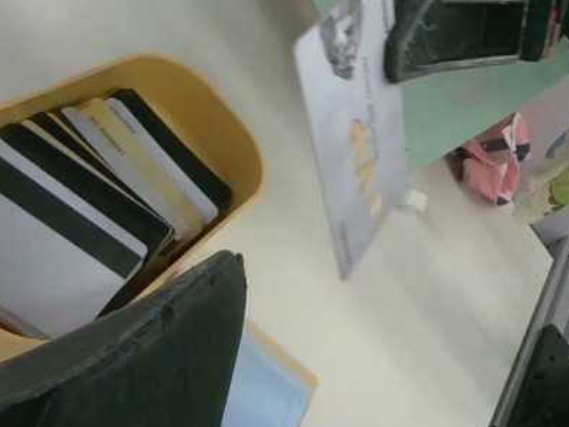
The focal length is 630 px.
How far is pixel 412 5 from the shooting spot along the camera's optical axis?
190 mm

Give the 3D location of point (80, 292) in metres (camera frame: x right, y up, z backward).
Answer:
(-0.082, -0.032, -0.285)

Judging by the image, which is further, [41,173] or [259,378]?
[259,378]

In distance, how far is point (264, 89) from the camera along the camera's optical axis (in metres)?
0.491

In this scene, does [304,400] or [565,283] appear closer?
[304,400]

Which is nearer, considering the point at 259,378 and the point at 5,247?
the point at 5,247

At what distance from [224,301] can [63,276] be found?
168mm

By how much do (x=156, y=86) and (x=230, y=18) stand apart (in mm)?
151

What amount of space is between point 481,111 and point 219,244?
0.185 meters

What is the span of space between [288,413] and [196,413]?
0.237 metres

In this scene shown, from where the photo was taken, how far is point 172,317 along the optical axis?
0.355 feet

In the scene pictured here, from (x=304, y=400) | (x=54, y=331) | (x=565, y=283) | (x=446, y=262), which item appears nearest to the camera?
(x=54, y=331)

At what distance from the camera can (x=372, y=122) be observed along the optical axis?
19.1cm

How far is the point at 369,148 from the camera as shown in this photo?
0.631 feet

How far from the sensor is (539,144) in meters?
0.745

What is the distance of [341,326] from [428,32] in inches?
10.14

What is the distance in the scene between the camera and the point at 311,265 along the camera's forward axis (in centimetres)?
42.7

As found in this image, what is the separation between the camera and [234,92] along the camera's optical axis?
0.465 metres

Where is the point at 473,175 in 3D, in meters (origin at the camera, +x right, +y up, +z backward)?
(0.194, 0.039, -0.623)

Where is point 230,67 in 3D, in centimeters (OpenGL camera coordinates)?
(-3.8, 10.8, -47.5)

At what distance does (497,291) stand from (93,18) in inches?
16.00

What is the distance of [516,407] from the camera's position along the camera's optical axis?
19.44 inches

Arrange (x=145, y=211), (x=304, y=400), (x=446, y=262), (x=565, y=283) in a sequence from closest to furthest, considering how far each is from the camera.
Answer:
(x=145, y=211)
(x=304, y=400)
(x=446, y=262)
(x=565, y=283)
